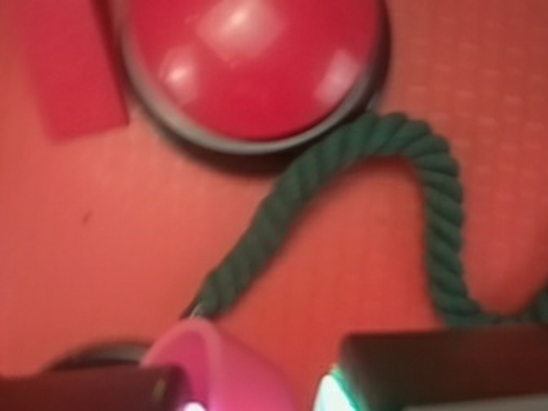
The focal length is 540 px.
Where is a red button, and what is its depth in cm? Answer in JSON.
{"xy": [256, 20], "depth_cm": 15.1}
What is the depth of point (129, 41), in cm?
16.0
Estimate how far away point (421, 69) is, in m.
0.185
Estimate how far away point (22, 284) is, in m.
0.190
